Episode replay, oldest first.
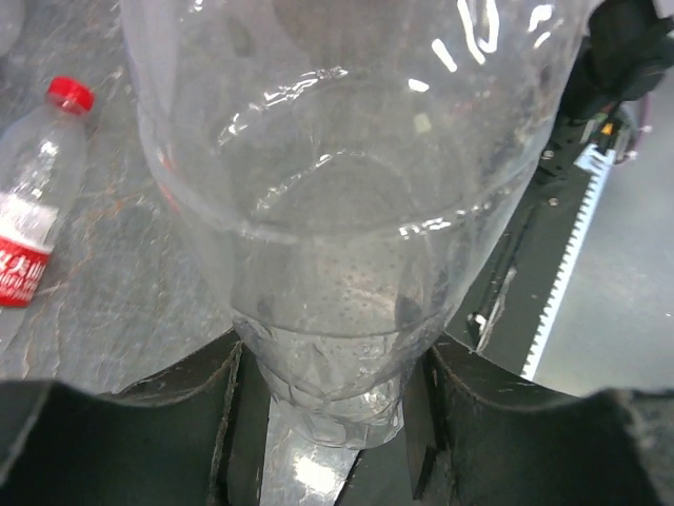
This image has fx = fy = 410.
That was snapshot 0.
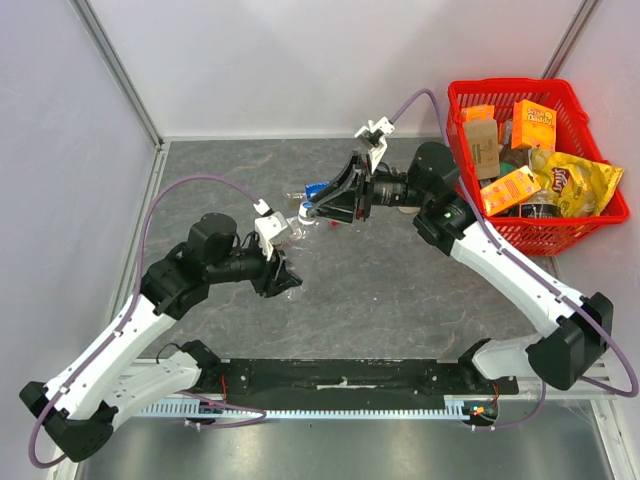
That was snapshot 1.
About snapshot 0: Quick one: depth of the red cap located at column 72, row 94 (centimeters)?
33.2
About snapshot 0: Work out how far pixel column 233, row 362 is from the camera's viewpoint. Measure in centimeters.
9.0
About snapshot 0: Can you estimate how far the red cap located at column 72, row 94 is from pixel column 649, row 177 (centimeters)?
61.6
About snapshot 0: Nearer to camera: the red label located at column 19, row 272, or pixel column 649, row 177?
red label located at column 19, row 272
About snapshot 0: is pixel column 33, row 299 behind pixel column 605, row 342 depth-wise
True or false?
false
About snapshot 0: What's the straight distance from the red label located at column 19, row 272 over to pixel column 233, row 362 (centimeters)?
29.6
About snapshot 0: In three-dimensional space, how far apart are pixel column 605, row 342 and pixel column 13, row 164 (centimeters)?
56.7
